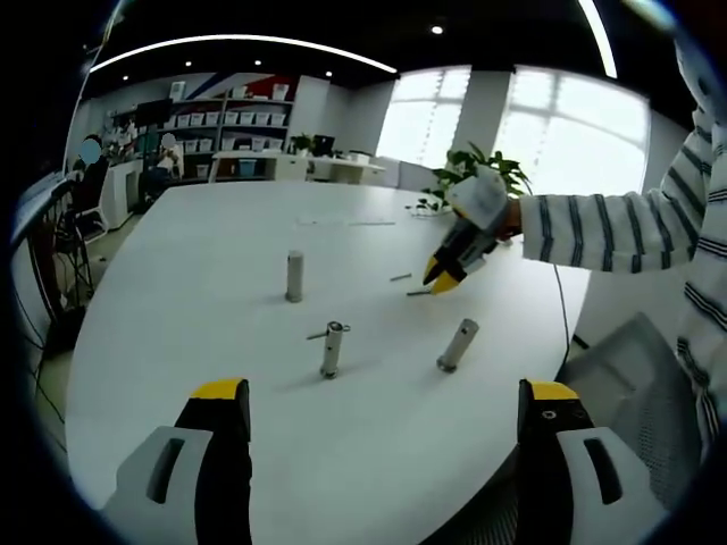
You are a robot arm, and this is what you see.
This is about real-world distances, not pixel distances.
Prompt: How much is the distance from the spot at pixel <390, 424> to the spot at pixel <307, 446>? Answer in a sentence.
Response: The vector from the spot at pixel <390, 424> to the spot at pixel <307, 446> has a length of 0.08 metres.

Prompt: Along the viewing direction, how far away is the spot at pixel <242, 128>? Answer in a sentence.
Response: The scene depth at the spot at pixel <242, 128> is 3.52 metres.

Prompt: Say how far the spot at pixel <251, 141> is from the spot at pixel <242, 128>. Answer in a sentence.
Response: The spot at pixel <242, 128> lies at a distance from the spot at pixel <251, 141> of about 0.36 metres.

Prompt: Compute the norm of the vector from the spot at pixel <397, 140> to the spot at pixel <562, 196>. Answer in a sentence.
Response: The Euclidean distance from the spot at pixel <397, 140> to the spot at pixel <562, 196> measures 4.06 metres.

